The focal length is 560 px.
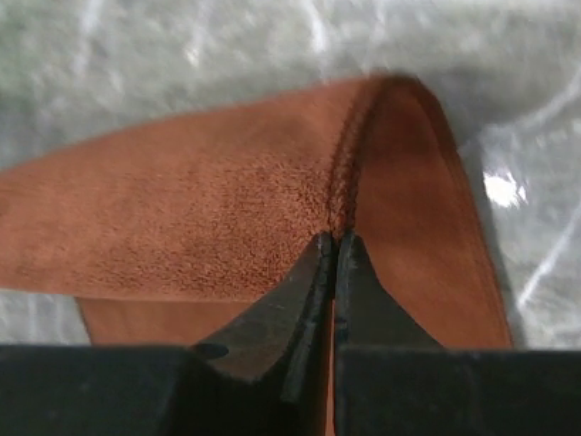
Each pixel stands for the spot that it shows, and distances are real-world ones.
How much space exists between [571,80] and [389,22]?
0.07 m

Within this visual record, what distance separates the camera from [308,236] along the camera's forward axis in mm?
174

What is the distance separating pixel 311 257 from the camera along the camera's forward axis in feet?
0.41

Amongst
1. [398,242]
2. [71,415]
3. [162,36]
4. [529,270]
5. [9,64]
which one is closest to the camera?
[71,415]

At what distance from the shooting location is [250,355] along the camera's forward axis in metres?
0.07

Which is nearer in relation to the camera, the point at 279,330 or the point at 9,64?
the point at 279,330

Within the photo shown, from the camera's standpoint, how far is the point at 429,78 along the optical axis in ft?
0.68

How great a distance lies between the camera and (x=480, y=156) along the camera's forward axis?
20.6 cm

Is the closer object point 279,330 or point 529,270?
point 279,330

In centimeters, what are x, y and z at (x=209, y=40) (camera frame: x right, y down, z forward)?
(-3.8, -8.3, 26.2)

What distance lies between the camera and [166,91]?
289 millimetres

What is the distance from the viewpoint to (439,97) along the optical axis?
207 mm

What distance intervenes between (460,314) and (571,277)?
0.162 ft

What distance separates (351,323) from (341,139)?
9.5 centimetres

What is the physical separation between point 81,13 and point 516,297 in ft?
0.86

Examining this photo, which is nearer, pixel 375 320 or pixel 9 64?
pixel 375 320

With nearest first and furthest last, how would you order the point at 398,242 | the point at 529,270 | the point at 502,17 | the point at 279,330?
the point at 279,330
the point at 502,17
the point at 529,270
the point at 398,242

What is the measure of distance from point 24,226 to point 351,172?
0.595ft

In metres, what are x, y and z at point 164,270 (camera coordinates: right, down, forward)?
(-0.047, 0.019, 0.219)

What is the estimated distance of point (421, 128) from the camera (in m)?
0.21

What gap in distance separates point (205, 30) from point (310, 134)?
10.8 cm

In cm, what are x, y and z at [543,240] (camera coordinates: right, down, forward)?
(9.6, 0.9, 20.4)

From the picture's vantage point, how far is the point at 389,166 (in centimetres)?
21.7
